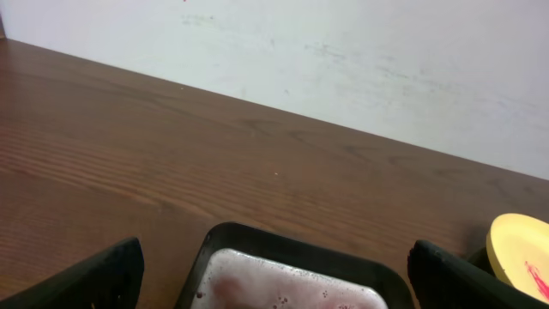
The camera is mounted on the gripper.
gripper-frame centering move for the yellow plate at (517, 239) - 32.3 centimeters to the right / 19.2 centimeters down.
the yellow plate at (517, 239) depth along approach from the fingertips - 21.1 centimeters.
